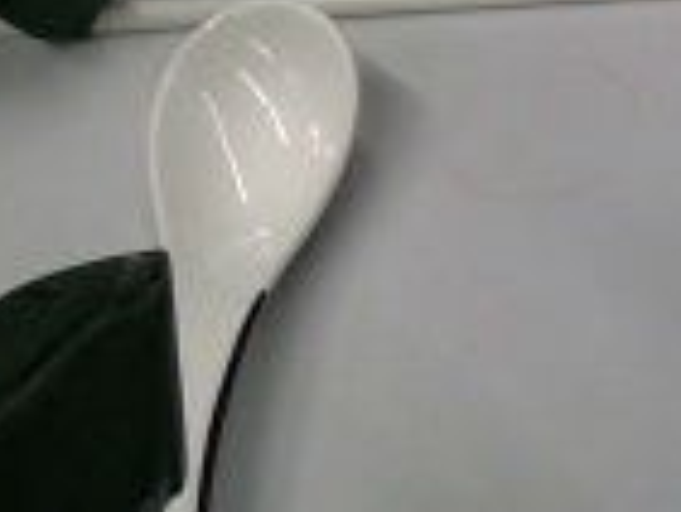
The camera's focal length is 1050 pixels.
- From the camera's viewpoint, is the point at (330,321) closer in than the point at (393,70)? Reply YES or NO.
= YES
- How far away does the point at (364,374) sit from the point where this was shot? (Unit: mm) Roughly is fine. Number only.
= 180
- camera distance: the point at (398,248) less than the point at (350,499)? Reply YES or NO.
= NO
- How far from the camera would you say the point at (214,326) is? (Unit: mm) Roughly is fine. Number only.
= 189
